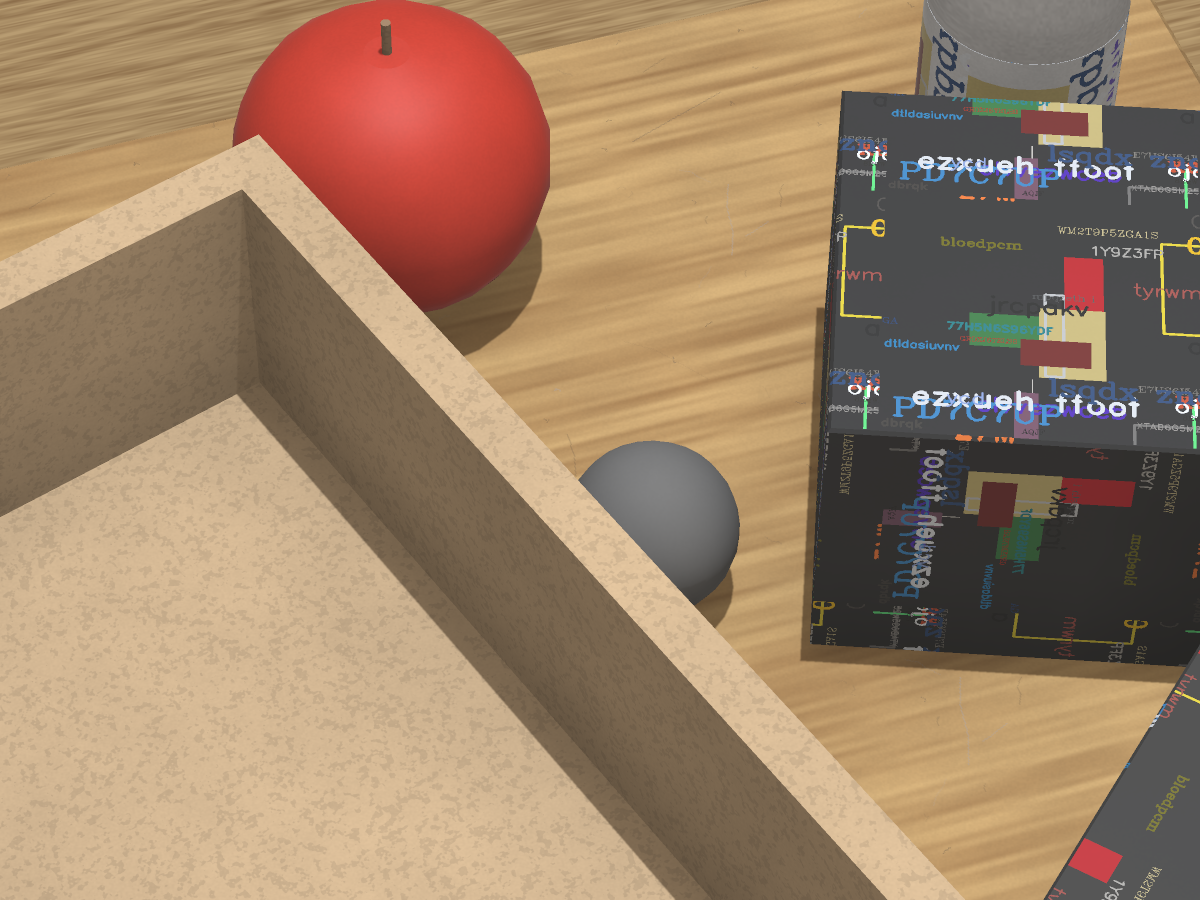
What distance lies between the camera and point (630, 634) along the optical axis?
874mm

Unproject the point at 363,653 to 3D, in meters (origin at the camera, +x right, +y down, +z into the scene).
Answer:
(-0.058, 0.050, 0.952)

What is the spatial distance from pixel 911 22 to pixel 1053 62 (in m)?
0.112

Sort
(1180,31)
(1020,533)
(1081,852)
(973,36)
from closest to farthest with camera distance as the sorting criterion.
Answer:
(1081,852), (1020,533), (973,36), (1180,31)

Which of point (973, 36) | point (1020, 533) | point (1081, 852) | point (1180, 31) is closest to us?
point (1081, 852)

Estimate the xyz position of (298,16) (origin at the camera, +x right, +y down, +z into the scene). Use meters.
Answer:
(-0.172, -0.247, 2.231)

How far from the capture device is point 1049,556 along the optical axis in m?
0.925

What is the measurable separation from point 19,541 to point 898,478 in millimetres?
224

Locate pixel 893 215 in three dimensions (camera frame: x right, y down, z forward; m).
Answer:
(0.070, -0.056, 0.938)

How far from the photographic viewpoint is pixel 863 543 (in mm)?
926

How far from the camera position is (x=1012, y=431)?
0.895 metres

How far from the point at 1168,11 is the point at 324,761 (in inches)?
55.26

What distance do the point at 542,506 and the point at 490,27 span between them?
1362mm

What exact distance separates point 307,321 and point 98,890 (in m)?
0.149

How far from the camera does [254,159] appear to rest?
3.144 ft

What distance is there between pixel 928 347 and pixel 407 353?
12.2 cm

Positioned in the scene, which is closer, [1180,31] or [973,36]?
[973,36]

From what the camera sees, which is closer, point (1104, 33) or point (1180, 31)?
point (1104, 33)

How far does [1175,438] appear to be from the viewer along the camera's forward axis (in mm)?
894

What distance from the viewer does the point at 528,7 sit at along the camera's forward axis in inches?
88.09

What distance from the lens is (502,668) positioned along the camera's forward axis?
3.115ft

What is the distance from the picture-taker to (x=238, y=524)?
0.977m
